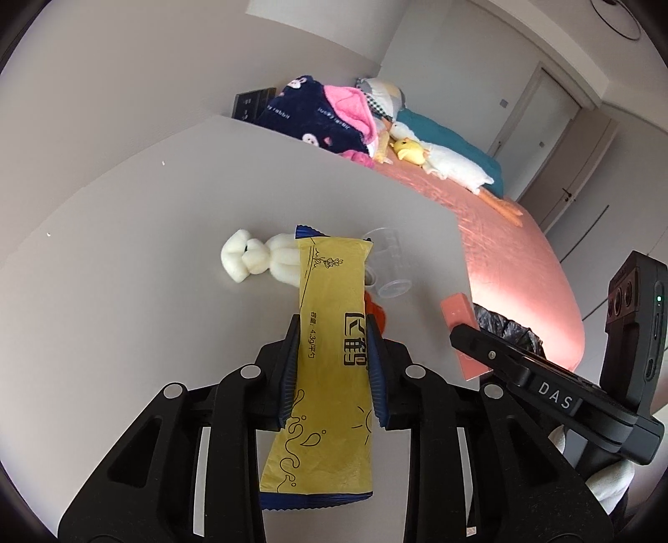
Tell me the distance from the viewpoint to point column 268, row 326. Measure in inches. Roughly 7.3 in from the viewpoint.
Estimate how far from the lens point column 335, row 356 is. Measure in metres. Around 0.104 m.
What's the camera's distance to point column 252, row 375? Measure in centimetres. It's about 7.6 cm away.
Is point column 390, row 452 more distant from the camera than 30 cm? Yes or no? no
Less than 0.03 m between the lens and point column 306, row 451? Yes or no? no
